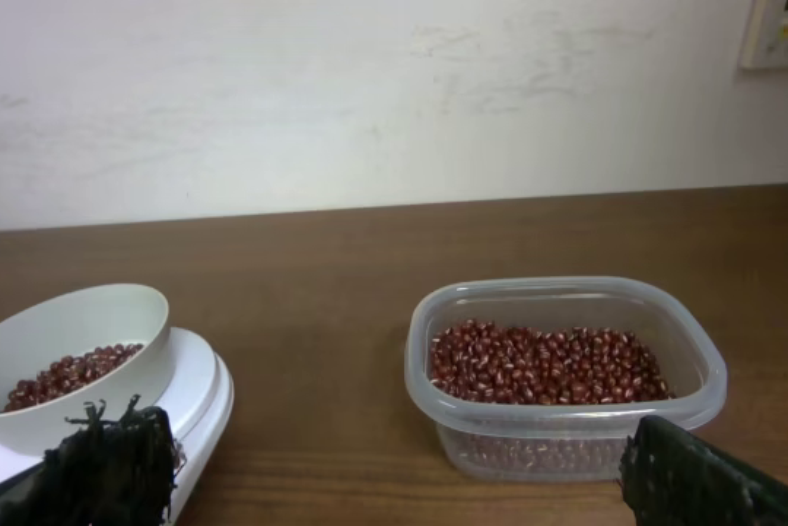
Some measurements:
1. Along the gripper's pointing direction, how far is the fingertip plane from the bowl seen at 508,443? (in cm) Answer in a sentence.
The forward distance from the fingertips along the tool axis to the bowl seen at 508,443 is 11.0 cm.
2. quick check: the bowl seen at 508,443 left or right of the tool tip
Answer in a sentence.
Aligning the TCP with the bowl seen at 508,443 requires a shift to the right.
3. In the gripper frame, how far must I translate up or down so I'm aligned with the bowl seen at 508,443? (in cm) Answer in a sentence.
In the gripper's frame, the bowl seen at 508,443 sits relative to its pointing line, up or down, at 11.3 cm down.
